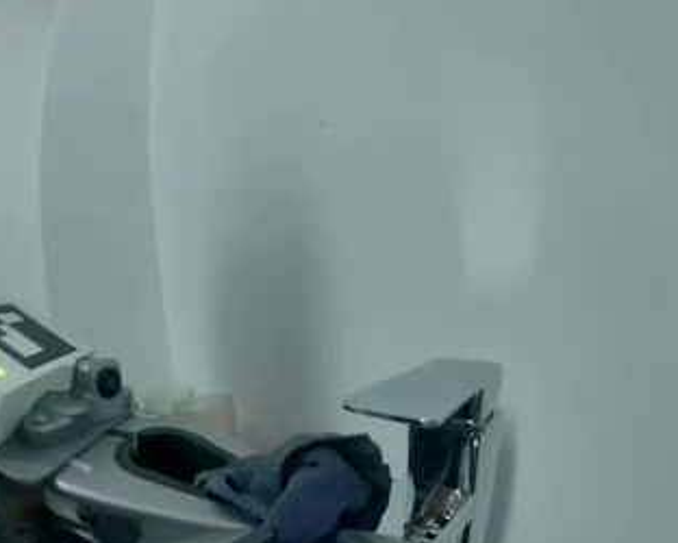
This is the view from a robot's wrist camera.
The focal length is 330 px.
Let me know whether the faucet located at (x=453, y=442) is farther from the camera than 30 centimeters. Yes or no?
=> no
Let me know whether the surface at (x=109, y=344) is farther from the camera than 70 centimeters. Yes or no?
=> no
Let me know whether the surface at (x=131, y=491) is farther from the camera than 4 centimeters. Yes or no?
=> yes
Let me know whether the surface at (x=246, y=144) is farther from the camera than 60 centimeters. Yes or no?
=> no
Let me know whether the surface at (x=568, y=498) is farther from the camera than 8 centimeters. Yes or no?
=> yes
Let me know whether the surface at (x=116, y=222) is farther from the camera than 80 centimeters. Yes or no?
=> no
